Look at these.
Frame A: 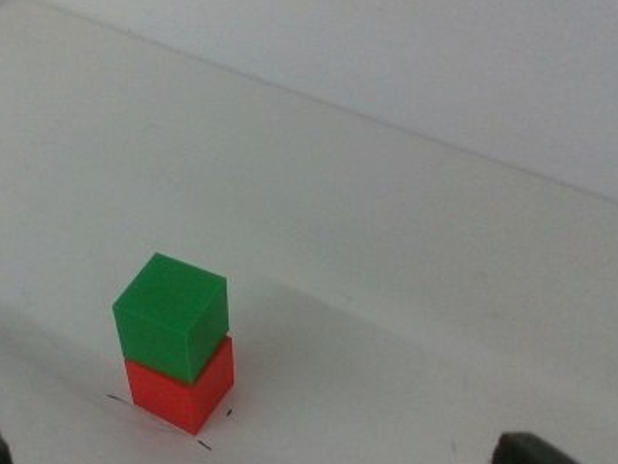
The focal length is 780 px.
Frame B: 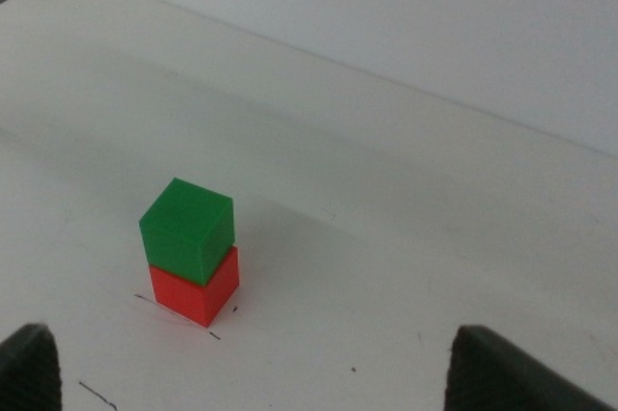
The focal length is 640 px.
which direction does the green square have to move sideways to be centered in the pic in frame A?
right
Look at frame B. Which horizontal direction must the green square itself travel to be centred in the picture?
right
